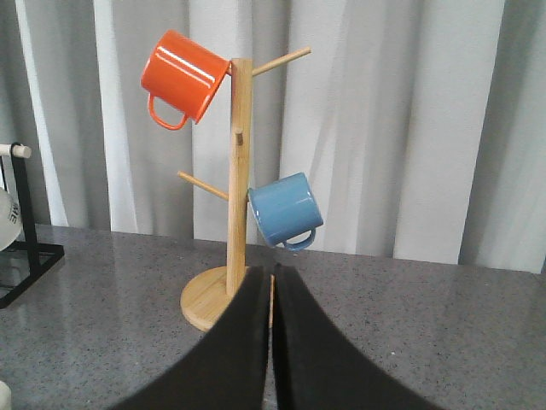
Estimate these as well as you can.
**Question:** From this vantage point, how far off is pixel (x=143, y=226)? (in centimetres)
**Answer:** approx. 68.9 centimetres

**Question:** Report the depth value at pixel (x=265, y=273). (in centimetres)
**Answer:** approx. 12.0 centimetres

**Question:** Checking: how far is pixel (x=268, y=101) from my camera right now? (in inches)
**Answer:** approx. 24.1 inches

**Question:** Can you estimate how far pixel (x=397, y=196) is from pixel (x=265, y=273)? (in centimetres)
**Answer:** approx. 54.3 centimetres

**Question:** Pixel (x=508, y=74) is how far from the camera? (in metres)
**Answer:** approx. 0.550 metres

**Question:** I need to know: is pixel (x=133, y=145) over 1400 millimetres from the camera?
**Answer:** no

